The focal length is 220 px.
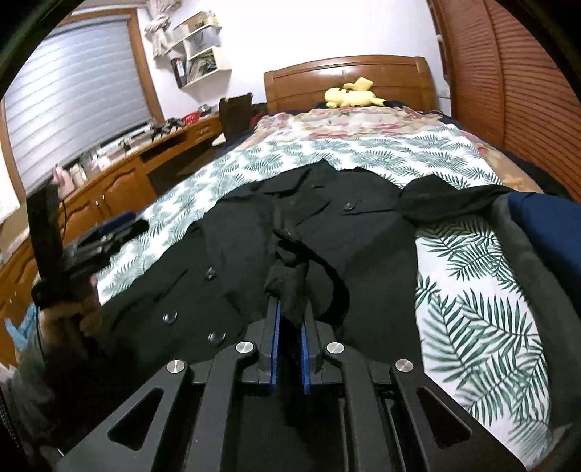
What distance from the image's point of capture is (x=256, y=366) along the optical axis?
0.250 ft

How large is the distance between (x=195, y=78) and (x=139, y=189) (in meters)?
1.305

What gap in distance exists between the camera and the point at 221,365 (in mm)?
69

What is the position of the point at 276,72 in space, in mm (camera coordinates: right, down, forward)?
(-116, -1467, 1561)

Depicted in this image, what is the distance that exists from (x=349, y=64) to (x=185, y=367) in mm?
2003

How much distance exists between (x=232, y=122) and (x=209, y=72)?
925 millimetres

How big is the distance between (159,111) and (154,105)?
73mm

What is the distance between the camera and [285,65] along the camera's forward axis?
1505mm

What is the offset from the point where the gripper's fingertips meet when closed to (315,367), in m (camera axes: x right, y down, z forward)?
(0.009, 0.011, -0.054)

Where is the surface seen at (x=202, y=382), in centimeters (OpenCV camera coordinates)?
(-3.0, 4.9, 6.2)

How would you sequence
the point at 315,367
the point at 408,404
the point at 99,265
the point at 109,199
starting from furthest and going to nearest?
the point at 109,199 > the point at 99,265 > the point at 315,367 > the point at 408,404

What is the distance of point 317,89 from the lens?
152.7 centimetres

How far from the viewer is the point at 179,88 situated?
1.586 m

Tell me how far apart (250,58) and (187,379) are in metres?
2.262

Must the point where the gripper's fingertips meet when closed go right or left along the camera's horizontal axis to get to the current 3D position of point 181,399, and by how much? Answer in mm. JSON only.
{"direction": "left", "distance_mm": 35}

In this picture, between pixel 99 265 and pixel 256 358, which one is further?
pixel 99 265

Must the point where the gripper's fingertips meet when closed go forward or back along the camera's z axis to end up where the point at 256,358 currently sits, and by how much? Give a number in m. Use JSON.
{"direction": "back", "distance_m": 0.050}

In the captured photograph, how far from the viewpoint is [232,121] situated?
1.253 metres

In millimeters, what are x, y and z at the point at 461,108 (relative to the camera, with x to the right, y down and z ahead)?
(1041, -803, 885)

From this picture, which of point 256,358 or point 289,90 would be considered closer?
point 256,358

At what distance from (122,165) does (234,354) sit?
1.417m

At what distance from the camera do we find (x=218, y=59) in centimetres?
142.8

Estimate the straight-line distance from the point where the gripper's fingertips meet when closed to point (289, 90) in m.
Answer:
1.974

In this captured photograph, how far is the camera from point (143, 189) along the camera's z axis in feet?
3.804

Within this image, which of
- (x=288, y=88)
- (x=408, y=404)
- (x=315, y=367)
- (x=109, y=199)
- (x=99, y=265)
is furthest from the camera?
(x=288, y=88)

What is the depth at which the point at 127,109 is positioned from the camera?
121.2 centimetres

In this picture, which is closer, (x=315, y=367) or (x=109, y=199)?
(x=315, y=367)
